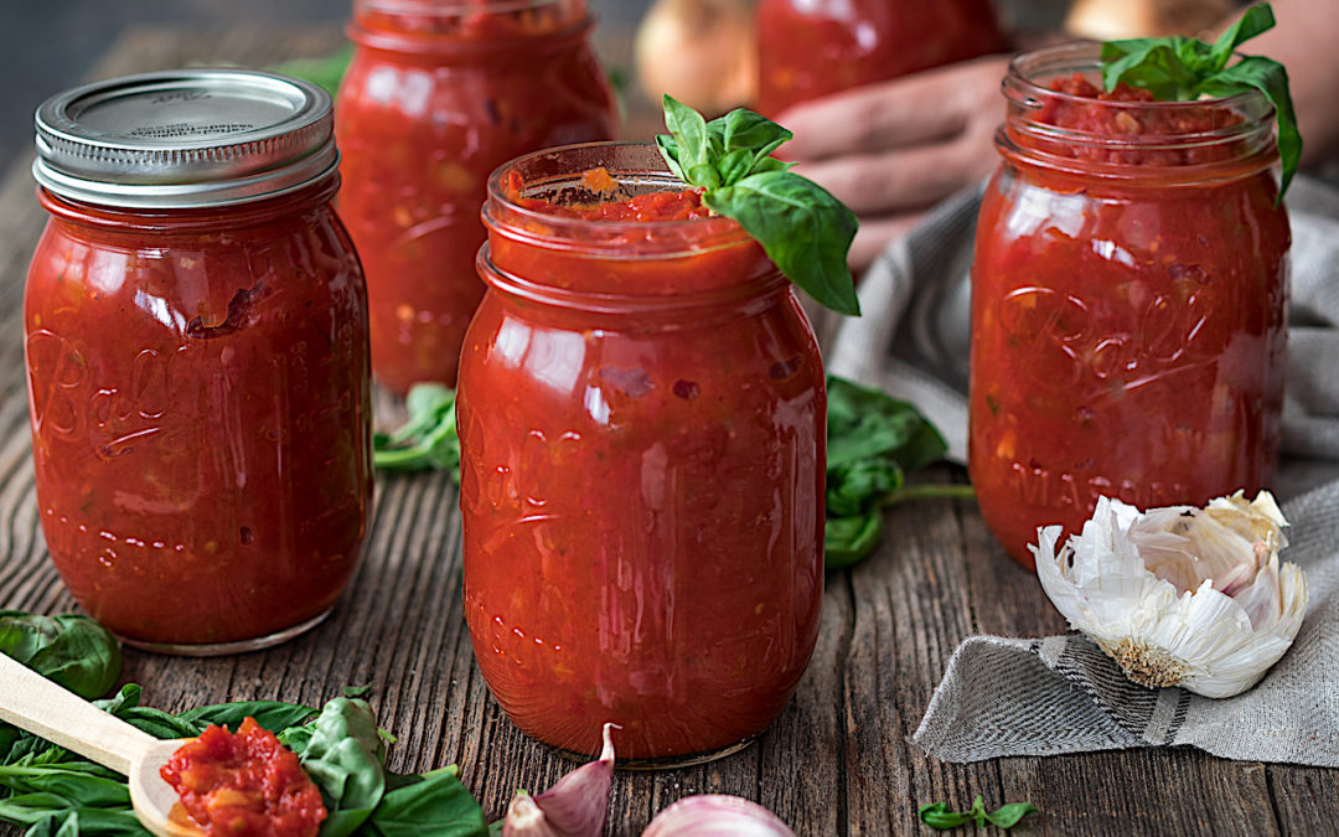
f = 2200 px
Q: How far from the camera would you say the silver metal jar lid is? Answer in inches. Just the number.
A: 20.3
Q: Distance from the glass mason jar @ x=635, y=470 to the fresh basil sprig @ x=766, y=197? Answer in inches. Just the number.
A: 2.6
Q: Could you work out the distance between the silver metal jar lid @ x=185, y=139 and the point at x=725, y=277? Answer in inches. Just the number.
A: 5.4
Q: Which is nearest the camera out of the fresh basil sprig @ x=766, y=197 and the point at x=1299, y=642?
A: fresh basil sprig @ x=766, y=197
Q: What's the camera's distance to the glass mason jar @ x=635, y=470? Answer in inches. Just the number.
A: 18.8
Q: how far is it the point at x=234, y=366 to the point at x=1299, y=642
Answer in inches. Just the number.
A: 10.4
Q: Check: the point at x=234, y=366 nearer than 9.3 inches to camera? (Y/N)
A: N.
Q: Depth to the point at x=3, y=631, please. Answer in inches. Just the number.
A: 20.7
